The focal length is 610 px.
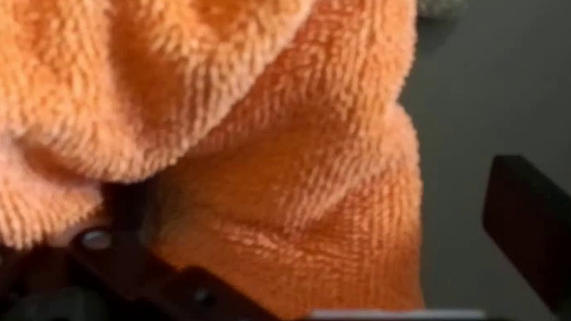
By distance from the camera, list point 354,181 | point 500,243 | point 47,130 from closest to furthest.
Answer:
point 47,130, point 354,181, point 500,243

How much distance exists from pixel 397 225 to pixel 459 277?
0.19 m

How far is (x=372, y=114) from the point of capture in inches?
4.59

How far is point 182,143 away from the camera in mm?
108

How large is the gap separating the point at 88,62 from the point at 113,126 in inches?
0.50

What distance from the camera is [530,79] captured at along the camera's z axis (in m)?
0.30

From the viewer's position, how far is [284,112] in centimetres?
11.5

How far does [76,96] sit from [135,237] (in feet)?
0.10

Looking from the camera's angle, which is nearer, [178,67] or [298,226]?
[178,67]

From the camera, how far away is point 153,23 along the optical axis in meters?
0.10

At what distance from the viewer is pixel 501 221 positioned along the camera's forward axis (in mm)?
163

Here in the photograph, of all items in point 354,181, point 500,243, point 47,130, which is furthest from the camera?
point 500,243

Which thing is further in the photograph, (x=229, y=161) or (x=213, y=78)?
(x=229, y=161)

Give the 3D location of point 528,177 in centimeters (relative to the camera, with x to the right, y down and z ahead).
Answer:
(5.6, 0.3, 15.2)

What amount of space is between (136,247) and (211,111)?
0.03 meters

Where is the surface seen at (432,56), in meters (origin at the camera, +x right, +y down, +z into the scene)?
(0.064, -0.047, 0.279)

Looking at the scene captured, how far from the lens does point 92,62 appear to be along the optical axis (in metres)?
0.10

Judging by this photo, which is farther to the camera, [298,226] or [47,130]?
[298,226]

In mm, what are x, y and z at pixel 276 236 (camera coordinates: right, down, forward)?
(-2, 16, 131)

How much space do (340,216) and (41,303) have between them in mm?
61

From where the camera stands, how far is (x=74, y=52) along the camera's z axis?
9.4cm

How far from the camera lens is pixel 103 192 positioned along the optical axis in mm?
120

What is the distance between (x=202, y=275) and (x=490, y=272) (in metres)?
0.25
